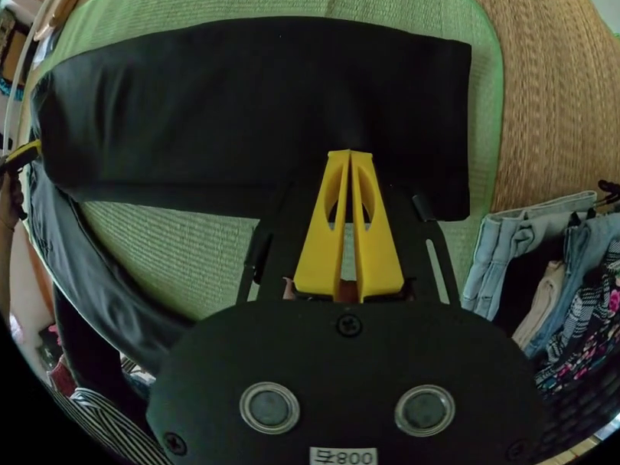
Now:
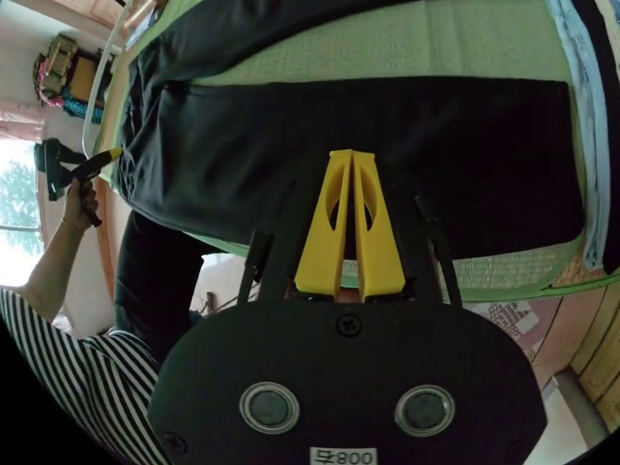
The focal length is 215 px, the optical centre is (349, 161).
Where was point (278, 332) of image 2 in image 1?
on the gripper
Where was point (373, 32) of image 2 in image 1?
[225, 245]
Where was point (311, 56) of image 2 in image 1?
[164, 251]
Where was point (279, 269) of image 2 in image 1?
on the gripper
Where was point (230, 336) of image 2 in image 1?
on the gripper
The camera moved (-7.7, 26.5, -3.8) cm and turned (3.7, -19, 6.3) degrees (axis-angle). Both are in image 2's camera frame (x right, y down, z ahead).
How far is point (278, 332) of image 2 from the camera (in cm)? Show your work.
Same point in image 1: it moves with the camera, so can't triangulate
Depth ≈ 4.2 cm
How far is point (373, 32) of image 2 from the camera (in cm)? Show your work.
Same point in image 1: (225, 245)
Lens distortion: too large to triangulate
Depth ≈ 24.1 cm
